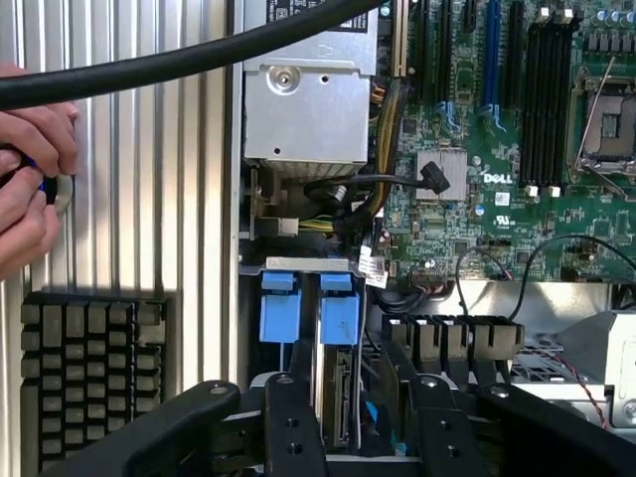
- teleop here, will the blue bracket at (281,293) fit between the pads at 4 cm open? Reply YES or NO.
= YES
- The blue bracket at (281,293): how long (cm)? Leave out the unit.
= 3.9
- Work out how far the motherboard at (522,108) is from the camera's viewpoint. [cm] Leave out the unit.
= 34.7
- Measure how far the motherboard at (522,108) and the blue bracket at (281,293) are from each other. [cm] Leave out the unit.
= 28.4
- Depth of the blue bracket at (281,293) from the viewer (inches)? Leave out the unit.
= 8.5
